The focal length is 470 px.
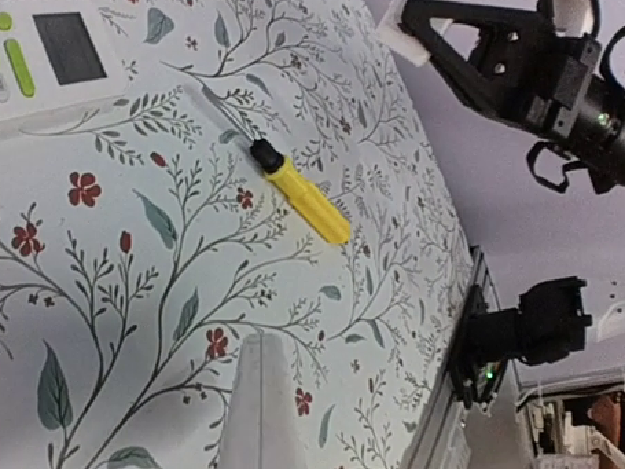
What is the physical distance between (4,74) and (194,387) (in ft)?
0.508

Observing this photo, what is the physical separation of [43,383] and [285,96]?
0.262m

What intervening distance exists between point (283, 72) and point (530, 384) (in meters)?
0.710

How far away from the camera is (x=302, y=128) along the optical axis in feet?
1.137

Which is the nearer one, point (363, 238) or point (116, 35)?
point (116, 35)

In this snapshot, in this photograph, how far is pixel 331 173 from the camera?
36.3 cm

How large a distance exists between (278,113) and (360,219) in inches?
4.50

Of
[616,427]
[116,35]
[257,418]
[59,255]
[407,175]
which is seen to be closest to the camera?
[257,418]

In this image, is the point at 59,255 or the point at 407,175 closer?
the point at 59,255

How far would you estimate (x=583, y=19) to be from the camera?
9.14 inches

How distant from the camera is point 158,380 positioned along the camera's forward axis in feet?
0.604

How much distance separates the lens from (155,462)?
0.169 metres

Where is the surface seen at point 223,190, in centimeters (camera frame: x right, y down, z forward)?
(-4.9, -2.4, 25.2)

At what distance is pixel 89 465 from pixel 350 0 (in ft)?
1.896

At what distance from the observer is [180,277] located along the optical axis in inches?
8.31

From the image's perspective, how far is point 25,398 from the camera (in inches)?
5.25

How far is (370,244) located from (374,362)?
99mm

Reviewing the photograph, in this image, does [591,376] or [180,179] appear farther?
[591,376]

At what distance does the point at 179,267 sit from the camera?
212 millimetres

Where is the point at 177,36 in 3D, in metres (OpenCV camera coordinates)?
(-0.078, -0.119, 0.255)

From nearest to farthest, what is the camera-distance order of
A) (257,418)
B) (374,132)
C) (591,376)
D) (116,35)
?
(257,418)
(116,35)
(374,132)
(591,376)

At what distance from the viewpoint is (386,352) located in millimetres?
364

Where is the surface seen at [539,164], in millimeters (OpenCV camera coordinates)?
(338, -106, 640)
